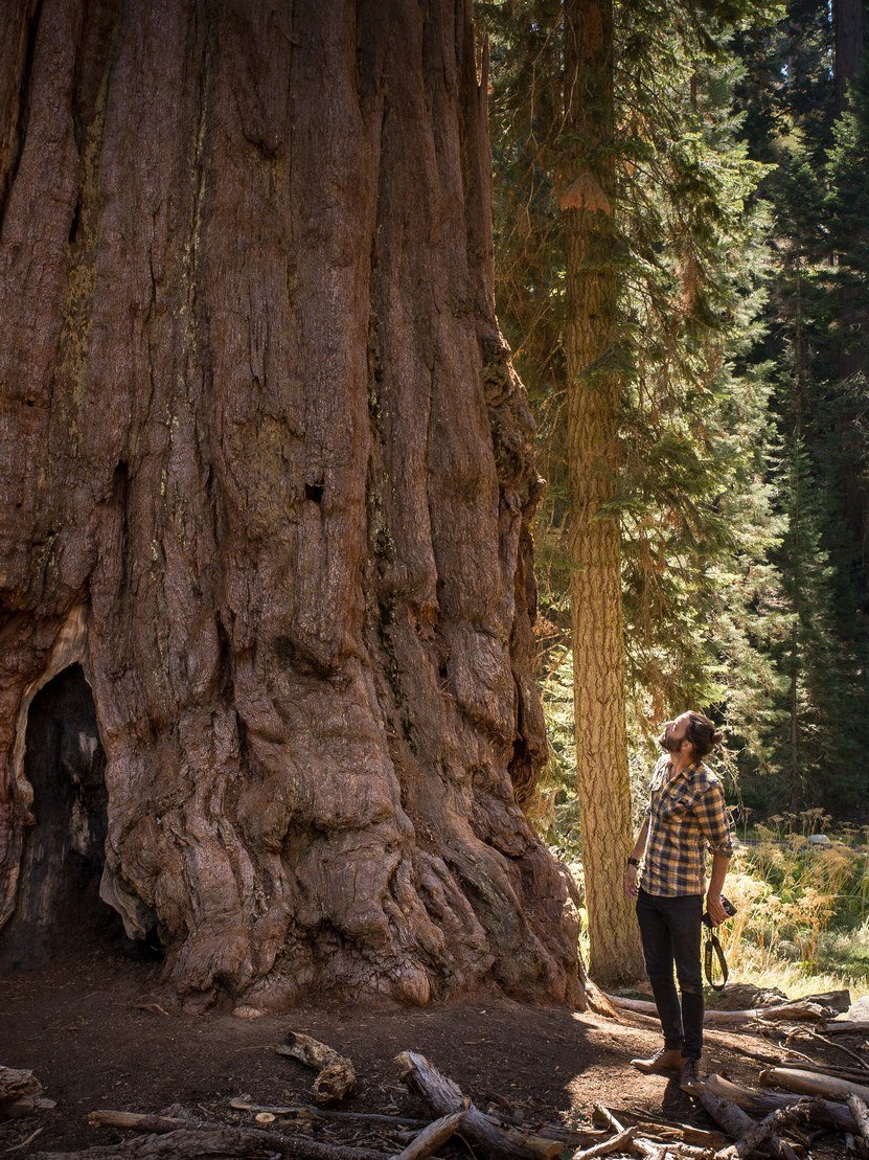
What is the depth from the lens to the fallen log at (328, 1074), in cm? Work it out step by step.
Opposite edges: (291, 1030), (342, 1099)
Actual span across the view ≈ 31.4 cm
Span in the image = sqrt((342 - 291)^2 + (1099 - 1030)^2) = 86 px
Focal length ≈ 1120 px
Distance from the camera = focal length * actual span / span in the image = 1120 * 31.4 / 86 = 408.9 cm
